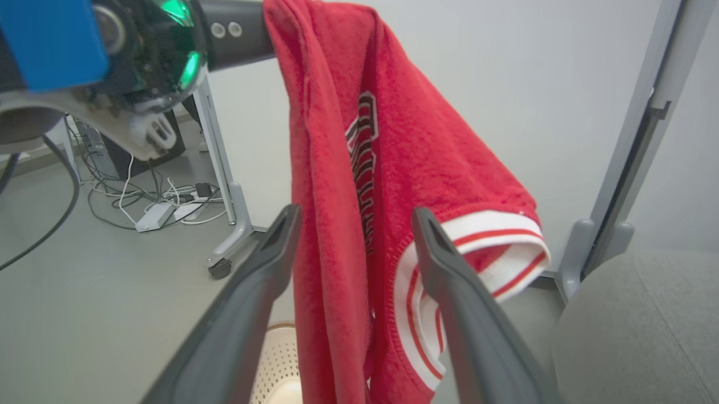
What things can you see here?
A red garment with white trim, gripper fingers, part of a robot arm with green lights, tangled cables, a light-coloured perforated basket, white panels on a wheeled frame and a rounded grey object.

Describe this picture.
A robot arm holds up a red garment with striped white trim in front of white panels, with gripper fingers in the foreground and tangled cables on the grey floor.

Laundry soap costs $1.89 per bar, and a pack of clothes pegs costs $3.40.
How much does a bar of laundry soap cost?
A bar of laundry soap costs $1.89.

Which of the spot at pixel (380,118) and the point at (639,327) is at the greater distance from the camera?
point at (639,327)

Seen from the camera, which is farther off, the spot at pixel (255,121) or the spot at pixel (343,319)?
spot at pixel (255,121)

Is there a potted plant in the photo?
No, there is no potted plant in view.

